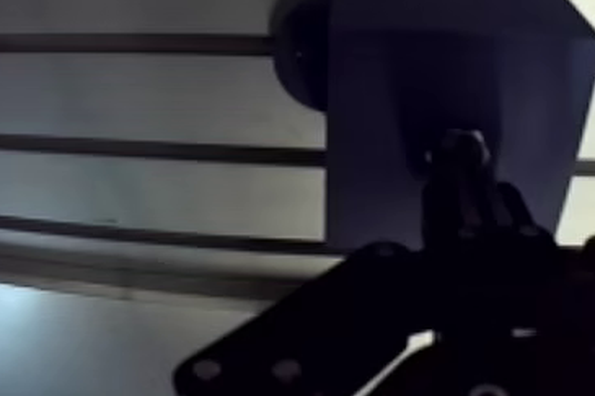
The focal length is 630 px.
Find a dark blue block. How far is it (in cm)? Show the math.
Pixel: (465, 46)
Opposite edges: (327, 103), (586, 107)
Span in the image = √((586 - 327)² + (107 - 103)²) = 259 px
Physical span ≈ 7.2 cm
Depth = focal length · physical span / span in the image = 630 · 7.2 / 259 = 17.5 cm
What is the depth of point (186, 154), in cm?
26.7
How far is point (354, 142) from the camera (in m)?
0.174
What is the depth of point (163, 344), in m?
0.308
